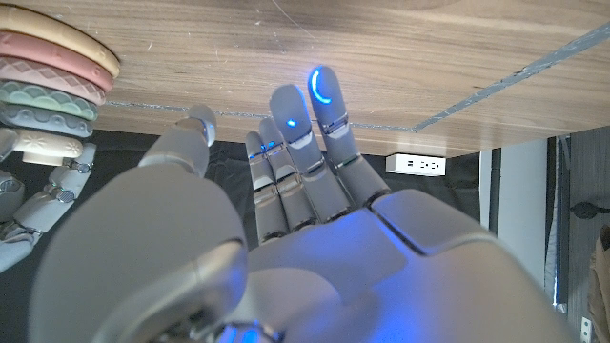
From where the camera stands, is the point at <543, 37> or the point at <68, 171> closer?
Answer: point at <543, 37>
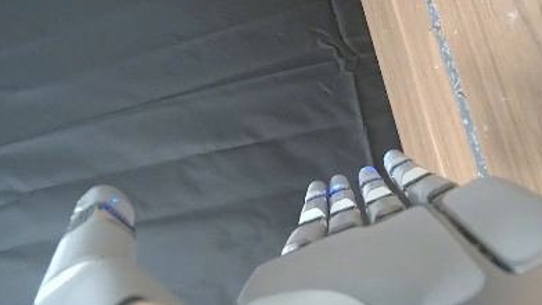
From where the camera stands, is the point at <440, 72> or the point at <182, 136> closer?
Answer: point at <440, 72>
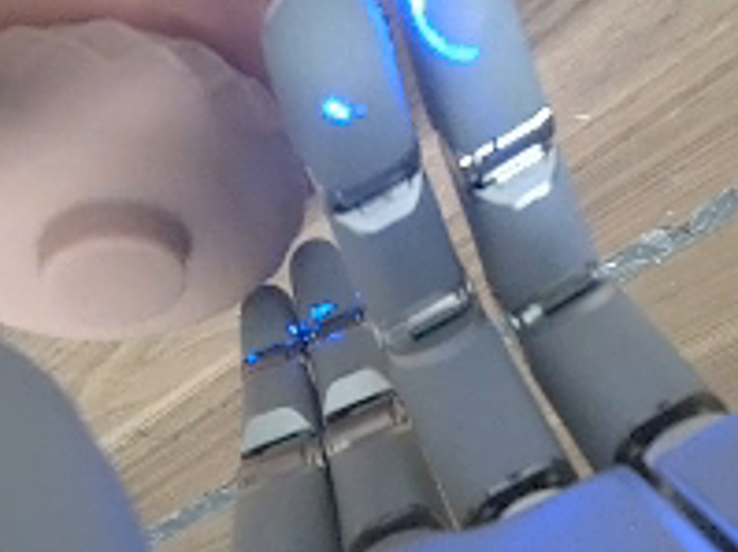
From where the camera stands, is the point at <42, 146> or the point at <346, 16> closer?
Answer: point at <346, 16>
